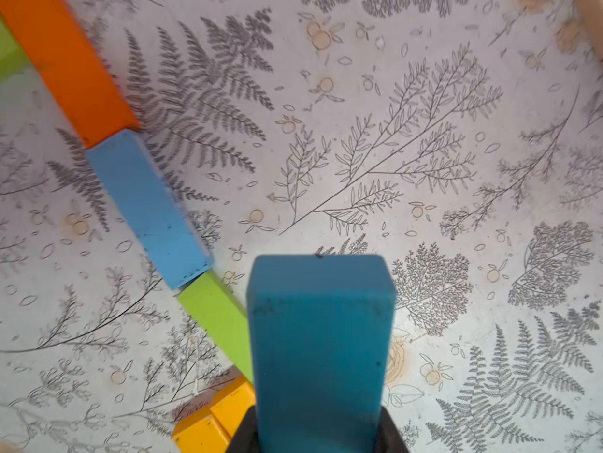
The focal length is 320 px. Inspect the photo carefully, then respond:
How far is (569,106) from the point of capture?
21.1 cm

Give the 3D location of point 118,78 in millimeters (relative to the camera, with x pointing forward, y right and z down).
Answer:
(197, -106, -81)

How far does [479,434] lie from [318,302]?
0.26 metres

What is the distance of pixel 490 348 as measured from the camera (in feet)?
0.75

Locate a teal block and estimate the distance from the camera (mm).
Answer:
(319, 334), 66 mm

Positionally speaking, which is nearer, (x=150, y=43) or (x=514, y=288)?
(x=150, y=43)

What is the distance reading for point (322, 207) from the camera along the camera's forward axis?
8.32 inches

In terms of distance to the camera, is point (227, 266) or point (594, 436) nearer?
point (227, 266)

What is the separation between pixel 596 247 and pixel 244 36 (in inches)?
10.92

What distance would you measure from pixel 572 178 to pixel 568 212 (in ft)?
0.07

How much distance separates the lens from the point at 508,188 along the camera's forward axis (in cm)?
21.5

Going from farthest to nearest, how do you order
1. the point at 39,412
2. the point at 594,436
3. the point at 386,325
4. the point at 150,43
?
the point at 594,436
the point at 39,412
the point at 150,43
the point at 386,325

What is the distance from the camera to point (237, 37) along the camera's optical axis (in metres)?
0.20

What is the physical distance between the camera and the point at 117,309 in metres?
0.21

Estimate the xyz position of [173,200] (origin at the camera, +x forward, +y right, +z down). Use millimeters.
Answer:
(194, -74, -14)

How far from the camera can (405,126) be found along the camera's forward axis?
20.8cm

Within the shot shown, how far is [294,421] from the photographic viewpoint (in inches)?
2.91

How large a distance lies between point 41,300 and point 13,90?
11.6 cm
